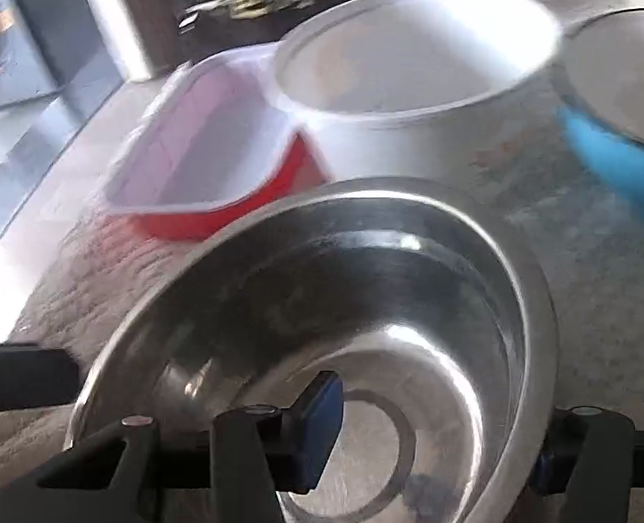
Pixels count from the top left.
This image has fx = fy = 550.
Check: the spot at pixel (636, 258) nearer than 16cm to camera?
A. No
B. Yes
A.
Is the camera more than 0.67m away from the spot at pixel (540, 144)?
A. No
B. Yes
A.
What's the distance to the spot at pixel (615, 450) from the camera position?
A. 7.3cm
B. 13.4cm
A.
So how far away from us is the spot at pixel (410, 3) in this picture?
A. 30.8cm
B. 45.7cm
A.
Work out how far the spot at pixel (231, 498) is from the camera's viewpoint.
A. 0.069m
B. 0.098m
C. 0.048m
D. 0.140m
A.
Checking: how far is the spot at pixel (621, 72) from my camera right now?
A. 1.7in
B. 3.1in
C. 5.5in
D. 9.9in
D.
